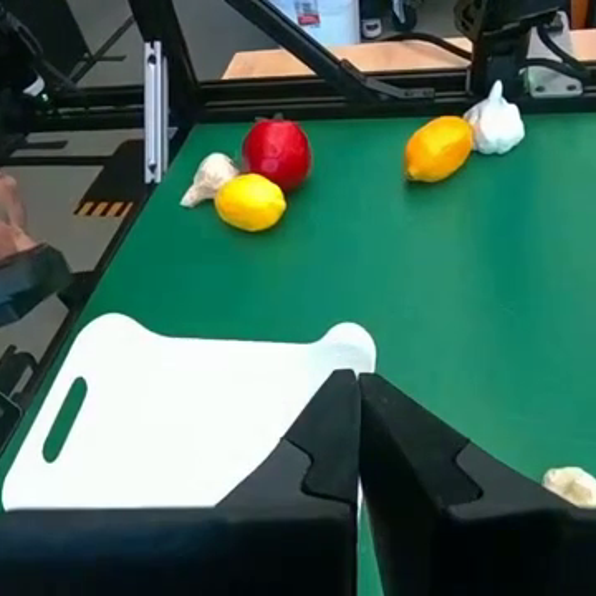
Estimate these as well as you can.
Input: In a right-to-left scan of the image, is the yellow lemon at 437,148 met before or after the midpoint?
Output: Before.
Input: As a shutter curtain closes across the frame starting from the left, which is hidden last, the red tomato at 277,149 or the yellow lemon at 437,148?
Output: The yellow lemon.
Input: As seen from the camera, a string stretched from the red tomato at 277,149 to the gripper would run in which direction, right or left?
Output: Right.
